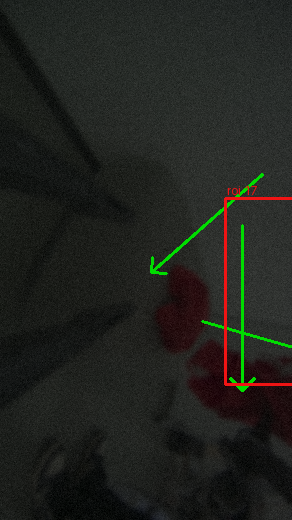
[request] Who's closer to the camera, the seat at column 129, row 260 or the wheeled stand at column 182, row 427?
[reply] The seat.
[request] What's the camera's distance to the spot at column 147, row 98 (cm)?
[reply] Roughly 47.0 cm.
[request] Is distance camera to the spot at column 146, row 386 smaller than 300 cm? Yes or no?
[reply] Yes.
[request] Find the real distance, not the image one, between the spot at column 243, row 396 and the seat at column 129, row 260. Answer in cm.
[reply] Roughly 31.3 cm.
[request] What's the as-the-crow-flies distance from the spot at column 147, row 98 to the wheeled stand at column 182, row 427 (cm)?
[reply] Roughly 194.3 cm.
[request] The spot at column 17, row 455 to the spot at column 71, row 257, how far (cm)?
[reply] Roughly 62.5 cm.
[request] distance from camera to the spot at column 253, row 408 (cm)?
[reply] Roughly 30.7 cm.
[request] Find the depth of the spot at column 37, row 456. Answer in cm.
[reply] Roughly 60.5 cm.
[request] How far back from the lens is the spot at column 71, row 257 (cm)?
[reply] Roughly 46.5 cm.
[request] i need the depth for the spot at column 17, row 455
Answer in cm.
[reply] Roughly 54.9 cm.
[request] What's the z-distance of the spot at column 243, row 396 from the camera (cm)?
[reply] Roughly 30.5 cm.
